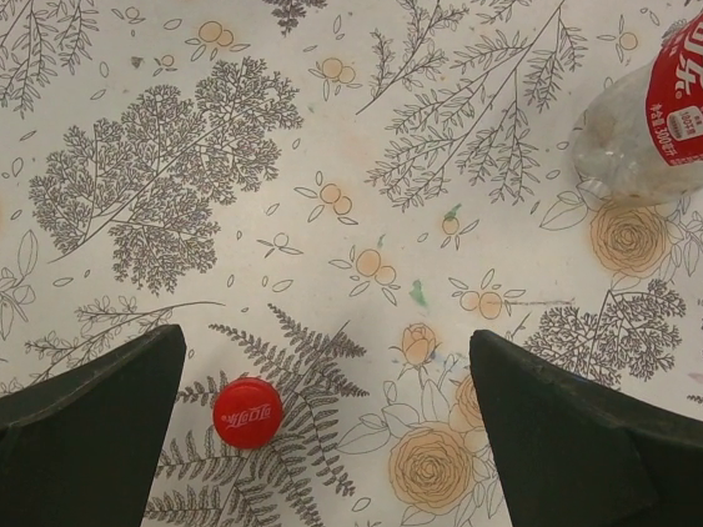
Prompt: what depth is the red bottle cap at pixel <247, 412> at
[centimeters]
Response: 20.5 cm

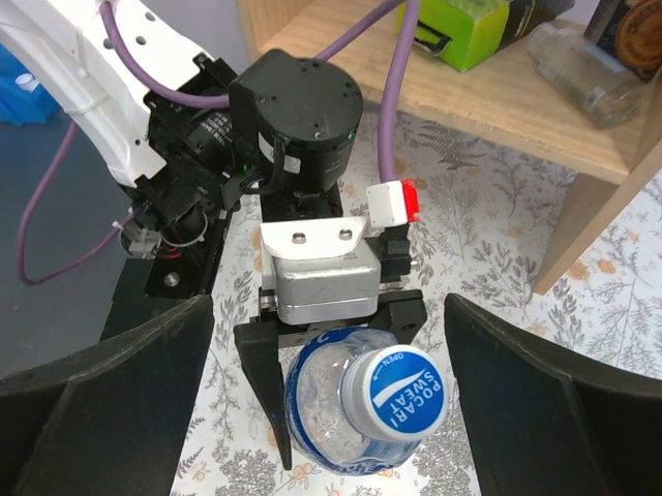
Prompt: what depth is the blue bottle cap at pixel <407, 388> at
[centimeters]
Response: 12.7 cm

